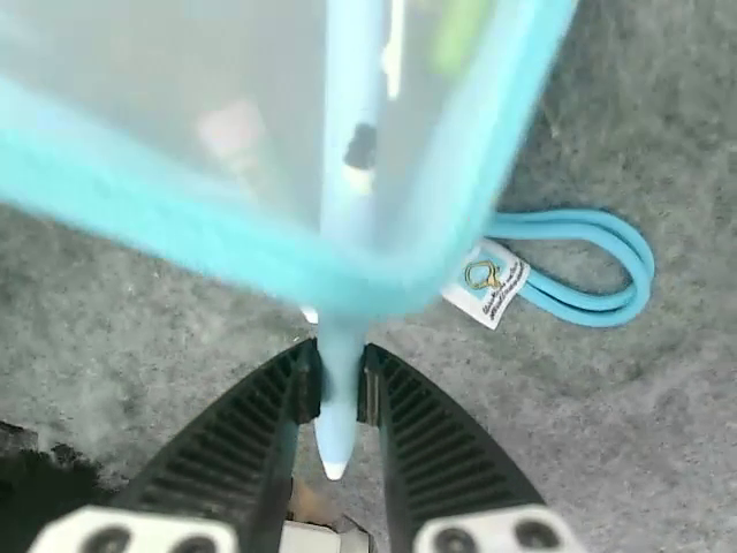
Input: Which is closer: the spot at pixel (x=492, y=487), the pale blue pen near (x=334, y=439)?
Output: I'd say the spot at pixel (x=492, y=487).
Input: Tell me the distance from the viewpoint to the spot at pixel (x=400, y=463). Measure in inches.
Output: Depth: 4 in.
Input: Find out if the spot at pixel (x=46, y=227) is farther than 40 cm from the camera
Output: No.
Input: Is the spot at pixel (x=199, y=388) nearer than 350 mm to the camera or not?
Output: Yes.
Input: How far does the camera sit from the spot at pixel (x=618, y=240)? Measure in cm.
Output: I'd estimate 19 cm.
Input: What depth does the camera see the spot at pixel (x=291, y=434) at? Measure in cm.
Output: I'd say 11 cm.
